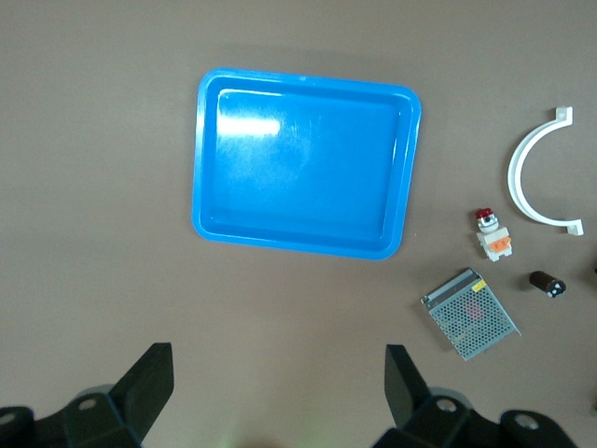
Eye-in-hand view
Tell me the gap between the fingertips and the blue tray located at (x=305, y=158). Use meters. Leave out the unit.
0.447
